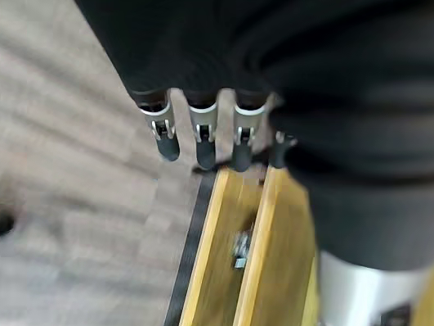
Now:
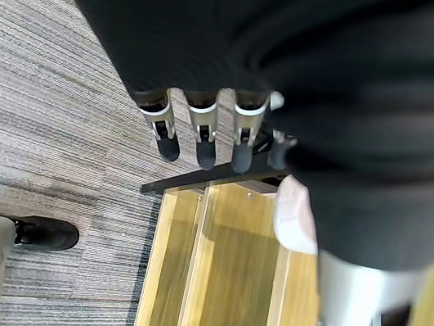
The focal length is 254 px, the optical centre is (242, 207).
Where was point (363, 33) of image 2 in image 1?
on the gripper
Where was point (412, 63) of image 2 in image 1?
on the gripper
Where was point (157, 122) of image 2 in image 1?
on the gripper
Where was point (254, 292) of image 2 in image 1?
[298, 257]
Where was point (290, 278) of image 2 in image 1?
hidden
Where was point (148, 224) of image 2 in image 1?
[196, 203]
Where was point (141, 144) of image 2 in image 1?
hidden
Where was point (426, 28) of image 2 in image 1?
on the gripper
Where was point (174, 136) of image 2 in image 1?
on the gripper
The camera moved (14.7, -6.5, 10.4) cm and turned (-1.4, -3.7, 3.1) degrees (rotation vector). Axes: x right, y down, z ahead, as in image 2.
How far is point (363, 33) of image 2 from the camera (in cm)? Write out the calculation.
Match in image 1: it moves with the camera, so can't triangulate
Depth ≈ 4.2 cm
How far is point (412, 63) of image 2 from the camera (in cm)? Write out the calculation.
Match in image 1: it moves with the camera, so can't triangulate
Depth ≈ 4.1 cm
